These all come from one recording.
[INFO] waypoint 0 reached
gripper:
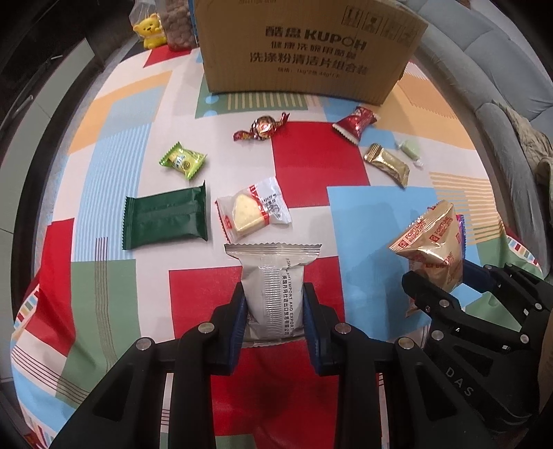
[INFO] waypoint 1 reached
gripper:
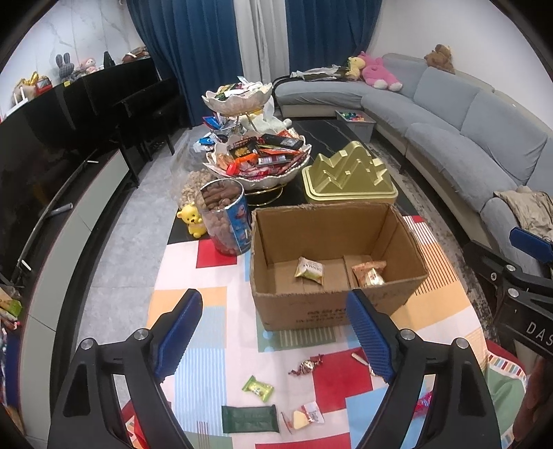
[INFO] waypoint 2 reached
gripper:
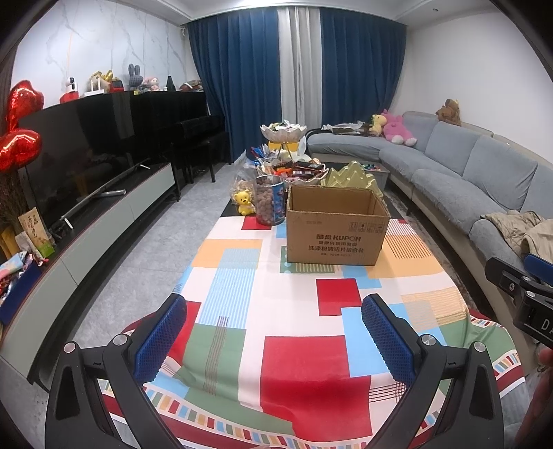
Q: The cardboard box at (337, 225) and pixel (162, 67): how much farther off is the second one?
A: 125 centimetres
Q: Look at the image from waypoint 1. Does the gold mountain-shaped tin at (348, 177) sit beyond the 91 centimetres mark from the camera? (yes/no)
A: No
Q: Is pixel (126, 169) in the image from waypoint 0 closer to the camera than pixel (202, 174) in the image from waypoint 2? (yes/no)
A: Yes
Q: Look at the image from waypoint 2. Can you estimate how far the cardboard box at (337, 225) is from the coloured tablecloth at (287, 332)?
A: 25 centimetres
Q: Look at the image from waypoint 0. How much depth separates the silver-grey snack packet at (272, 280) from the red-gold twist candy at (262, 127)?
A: 9 centimetres
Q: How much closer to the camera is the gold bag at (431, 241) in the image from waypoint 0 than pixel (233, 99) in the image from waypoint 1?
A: 32 centimetres
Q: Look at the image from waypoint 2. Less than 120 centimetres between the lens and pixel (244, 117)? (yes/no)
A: No
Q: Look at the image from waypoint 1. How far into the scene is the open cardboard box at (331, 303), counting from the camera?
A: 25 centimetres
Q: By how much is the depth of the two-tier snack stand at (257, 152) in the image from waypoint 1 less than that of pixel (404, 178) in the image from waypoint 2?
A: 93 centimetres
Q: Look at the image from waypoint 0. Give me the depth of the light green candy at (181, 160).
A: 18 centimetres
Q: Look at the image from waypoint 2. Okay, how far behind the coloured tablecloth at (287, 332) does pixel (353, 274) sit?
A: 12 centimetres
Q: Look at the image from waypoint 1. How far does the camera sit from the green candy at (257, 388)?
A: 27 centimetres
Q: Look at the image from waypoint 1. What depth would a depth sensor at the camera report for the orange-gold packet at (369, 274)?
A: 34 centimetres
